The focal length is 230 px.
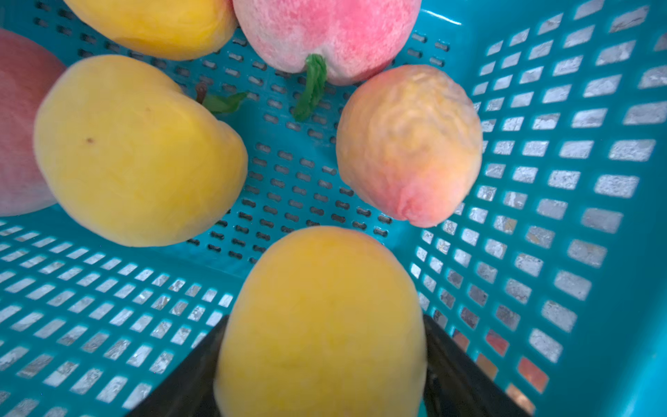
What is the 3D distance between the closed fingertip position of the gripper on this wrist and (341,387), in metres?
0.032

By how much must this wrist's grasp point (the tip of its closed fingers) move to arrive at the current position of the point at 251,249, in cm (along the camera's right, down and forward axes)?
(-5.3, -1.7, 6.5)

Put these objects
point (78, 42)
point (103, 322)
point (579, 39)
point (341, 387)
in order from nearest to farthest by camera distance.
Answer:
1. point (341, 387)
2. point (579, 39)
3. point (103, 322)
4. point (78, 42)

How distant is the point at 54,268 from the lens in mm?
131

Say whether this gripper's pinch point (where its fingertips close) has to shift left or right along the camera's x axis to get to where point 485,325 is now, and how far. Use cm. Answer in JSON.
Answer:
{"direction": "right", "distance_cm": 6.5}

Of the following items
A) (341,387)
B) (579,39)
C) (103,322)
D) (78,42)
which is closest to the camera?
(341,387)

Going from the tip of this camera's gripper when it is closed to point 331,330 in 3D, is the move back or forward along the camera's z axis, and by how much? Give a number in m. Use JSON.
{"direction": "back", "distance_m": 0.027}

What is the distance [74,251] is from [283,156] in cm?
13.9

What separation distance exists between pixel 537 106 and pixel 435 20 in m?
0.079

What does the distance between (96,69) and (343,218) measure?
13.3 centimetres

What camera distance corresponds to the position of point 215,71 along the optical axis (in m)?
0.145

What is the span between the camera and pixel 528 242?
0.292 feet

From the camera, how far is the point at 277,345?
0.218 ft

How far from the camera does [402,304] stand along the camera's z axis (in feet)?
0.252

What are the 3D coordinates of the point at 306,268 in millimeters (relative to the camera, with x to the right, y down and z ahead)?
(-7, 22, 76)

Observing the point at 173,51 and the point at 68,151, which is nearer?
the point at 68,151

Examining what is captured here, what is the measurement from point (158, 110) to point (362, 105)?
3.19 inches

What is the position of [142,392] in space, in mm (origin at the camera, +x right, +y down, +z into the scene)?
(-79, 78, 100)

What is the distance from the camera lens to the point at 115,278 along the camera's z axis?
5.38 inches

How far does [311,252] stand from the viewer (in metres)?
0.080

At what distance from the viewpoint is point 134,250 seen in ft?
0.525

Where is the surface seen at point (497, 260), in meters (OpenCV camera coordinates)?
(0.072, 0.025, 0.099)

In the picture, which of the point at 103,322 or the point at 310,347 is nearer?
the point at 310,347

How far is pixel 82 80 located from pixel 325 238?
0.104m

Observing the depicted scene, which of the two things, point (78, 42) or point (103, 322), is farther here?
point (78, 42)

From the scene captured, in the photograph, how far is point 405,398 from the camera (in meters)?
0.068

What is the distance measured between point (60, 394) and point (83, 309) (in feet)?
0.128
